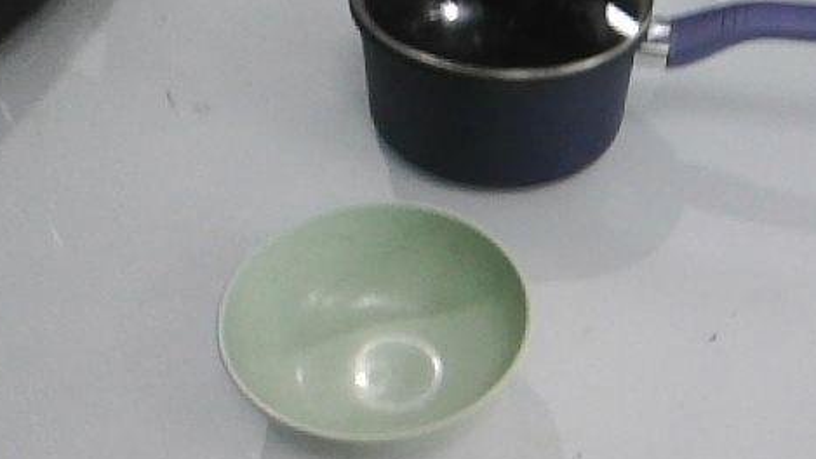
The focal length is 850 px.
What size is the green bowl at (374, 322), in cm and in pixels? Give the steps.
Actual span ≈ 13.6 cm
Opposite edges: (220, 322), (528, 322)
Span in pixels = 528 - 220 = 308 px
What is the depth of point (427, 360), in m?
0.431
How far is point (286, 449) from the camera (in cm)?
39.5
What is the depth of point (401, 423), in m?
0.407
